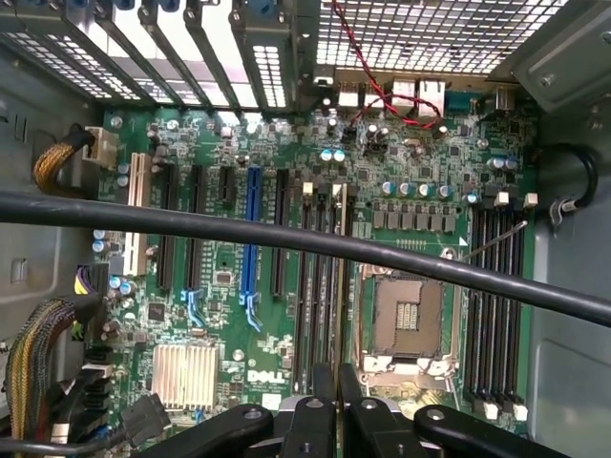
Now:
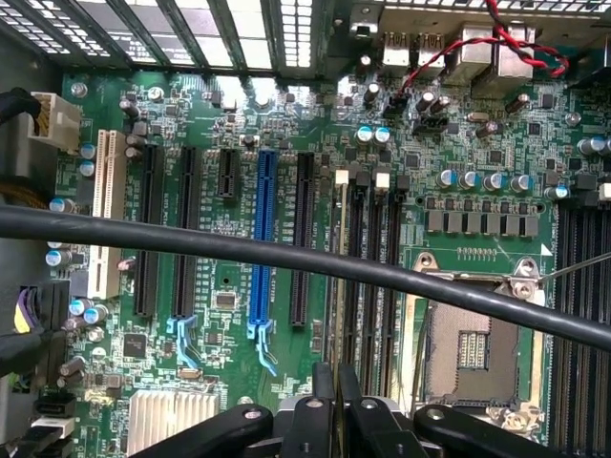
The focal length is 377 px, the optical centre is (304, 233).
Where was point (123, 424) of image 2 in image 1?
[148, 369]
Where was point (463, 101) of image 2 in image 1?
[401, 130]
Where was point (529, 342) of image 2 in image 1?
[450, 310]
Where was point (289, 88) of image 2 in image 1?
[271, 120]
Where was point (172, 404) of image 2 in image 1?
[184, 353]
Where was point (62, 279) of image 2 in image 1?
[103, 262]
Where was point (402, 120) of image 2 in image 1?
[355, 144]
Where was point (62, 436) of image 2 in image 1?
[104, 376]
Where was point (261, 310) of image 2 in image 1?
[249, 285]
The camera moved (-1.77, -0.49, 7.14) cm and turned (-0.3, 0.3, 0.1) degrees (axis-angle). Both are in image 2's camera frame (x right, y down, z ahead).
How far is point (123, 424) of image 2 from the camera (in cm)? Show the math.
Same point in image 1: (148, 369)
Lens distortion: small
With the camera's turn undone = (148, 369) rotated by (0.3, -0.3, -0.1) degrees = (146, 367)
Parallax in y = 367 - 424 = -57 px
Pixels from centre = 367 - 233 = 134 px
Depth = (focal length × move down - pixels from centre × move ahead) / parallax = (377 × (-0.49) - 134 × 7.14) / (-57) = (-184.73 - 956.76) / (-57) = -1141.49 / (-57) = 20.0 cm
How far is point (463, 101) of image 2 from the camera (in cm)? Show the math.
Same point in image 1: (401, 130)
Lens distortion: small
With the camera's turn undone = (401, 130) rotated by (0.3, -0.3, -0.1) degrees = (399, 128)
Parallax in x = 399 - 463 = -64 px
Pixels from centre = 399 - 304 = 95 px
Depth = (focal length × move right - pixels from centre × move ahead) / parallax = (377 × (-1.77) - 95 × 7.14) / (-64) = (-667.29 - 678.3) / (-64) = -1345.59 / (-64) = 21.0 cm
